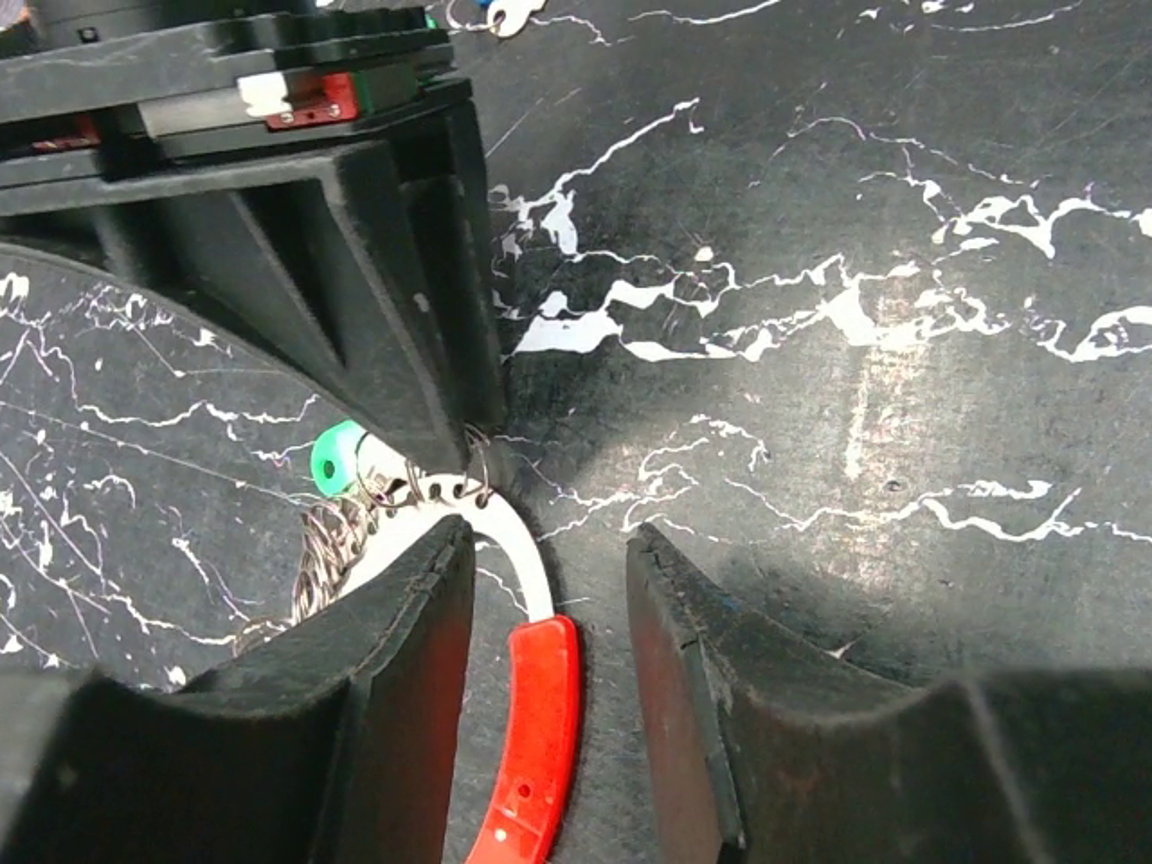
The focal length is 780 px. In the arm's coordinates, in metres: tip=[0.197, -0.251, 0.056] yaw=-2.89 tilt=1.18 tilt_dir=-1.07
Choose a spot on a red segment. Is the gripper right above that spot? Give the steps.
Red segment: pixel (531, 722)
Going straight down, the gripper lands at: (641, 550)
Error right in the image ~ -0.027 m
Error up in the image ~ -0.041 m
Image right, in the arm's axes = (cos(yaw), sin(yaw)) = (cos(-2.89), sin(-2.89)) = (-0.969, -0.249)
Image up, in the arm's axes = (-sin(yaw), cos(yaw)) = (0.249, -0.969)
Move = error right * image right + error up * image up = -0.027 * (-0.969, -0.249) + (-0.041) * (0.249, -0.969) = (0.016, 0.046) m
Goal = tip + move = (0.197, -0.251) + (0.016, 0.046) = (0.213, -0.205) m
Length of the move = sqrt(0.016**2 + 0.046**2) = 0.049 m
Lined up (within 0.02 m)? 0.049 >= 0.02, so no
